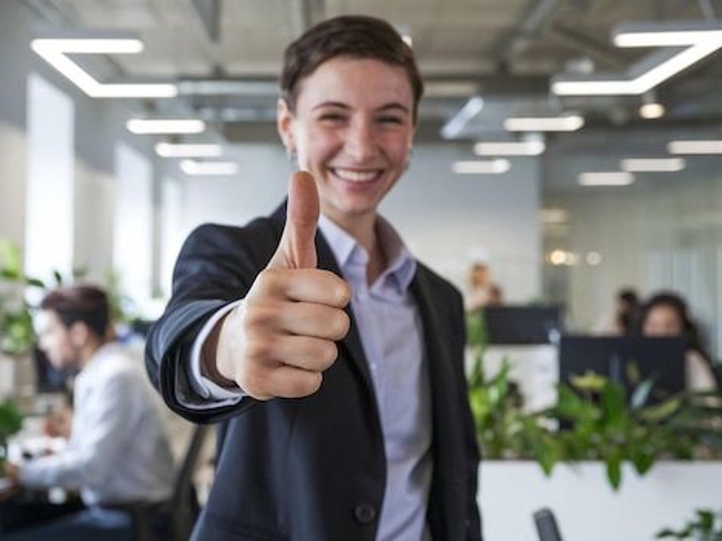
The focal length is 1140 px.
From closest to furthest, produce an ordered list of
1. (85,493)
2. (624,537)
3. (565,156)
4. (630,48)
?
(624,537), (85,493), (630,48), (565,156)

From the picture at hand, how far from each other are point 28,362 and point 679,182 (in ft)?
35.4

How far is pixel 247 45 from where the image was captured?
11.6 metres

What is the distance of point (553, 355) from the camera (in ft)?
24.7

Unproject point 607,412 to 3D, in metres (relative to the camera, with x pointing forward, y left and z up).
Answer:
(3.37, -0.73, -0.42)

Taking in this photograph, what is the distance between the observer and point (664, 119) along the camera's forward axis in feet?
44.9

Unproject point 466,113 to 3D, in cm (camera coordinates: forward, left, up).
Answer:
(1090, -101, 151)

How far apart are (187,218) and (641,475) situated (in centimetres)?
1209

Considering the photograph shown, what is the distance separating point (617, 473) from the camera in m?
3.16

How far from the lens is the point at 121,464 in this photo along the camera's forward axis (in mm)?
3890

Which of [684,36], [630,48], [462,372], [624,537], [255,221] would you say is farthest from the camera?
[630,48]

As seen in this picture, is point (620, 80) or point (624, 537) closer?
point (624, 537)

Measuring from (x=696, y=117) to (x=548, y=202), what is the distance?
458 cm

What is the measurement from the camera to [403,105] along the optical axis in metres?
1.47

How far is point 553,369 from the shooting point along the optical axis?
24.4ft

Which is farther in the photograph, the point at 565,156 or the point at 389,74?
the point at 565,156

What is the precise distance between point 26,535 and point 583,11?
7.30m

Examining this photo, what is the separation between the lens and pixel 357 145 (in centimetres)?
141

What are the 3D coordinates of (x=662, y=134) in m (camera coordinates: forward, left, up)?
(13.73, -3.61, 1.63)

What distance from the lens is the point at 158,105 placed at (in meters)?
13.6

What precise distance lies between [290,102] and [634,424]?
7.20 ft

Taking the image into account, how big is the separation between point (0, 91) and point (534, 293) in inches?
359

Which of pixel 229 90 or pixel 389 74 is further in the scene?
pixel 229 90
